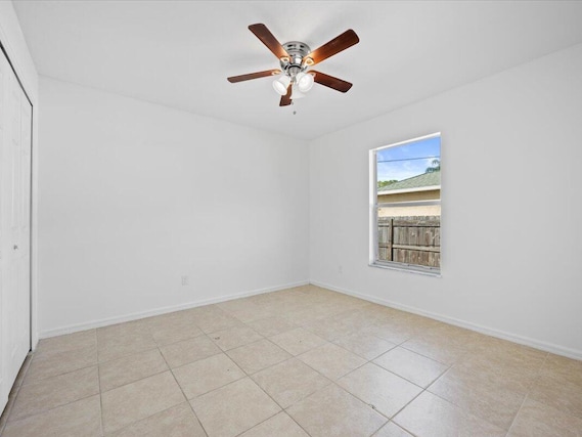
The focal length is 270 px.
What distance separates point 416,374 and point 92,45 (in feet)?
12.0

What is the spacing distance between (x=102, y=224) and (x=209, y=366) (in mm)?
1963

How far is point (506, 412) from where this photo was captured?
65.1 inches

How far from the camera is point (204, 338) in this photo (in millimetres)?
2673

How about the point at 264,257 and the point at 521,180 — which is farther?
the point at 264,257

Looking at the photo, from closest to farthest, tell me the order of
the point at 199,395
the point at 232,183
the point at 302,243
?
the point at 199,395
the point at 232,183
the point at 302,243

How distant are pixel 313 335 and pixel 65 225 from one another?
2.75 metres

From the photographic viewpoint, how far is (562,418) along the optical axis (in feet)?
5.33

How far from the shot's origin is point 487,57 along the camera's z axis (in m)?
2.43

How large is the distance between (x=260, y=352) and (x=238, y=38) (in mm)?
2613

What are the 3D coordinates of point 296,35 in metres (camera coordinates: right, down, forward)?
(0.04, -1.41, 2.10)

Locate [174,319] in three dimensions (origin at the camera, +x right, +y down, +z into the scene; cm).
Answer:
(-135, 117, 314)

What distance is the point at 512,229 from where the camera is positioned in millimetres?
2608

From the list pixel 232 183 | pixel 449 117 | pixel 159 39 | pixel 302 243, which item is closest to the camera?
pixel 159 39

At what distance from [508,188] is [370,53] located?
181 centimetres

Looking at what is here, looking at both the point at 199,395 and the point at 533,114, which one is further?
the point at 533,114

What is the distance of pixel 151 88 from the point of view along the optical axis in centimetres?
294

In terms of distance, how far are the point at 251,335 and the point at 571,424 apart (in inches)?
91.2

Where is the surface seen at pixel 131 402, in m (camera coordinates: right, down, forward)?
(-1.02, 1.17, 1.73)

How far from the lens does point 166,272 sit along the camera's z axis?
336cm

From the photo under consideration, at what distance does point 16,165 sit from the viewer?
1.98 metres

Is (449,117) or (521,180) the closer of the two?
(521,180)

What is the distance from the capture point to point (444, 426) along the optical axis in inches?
61.1
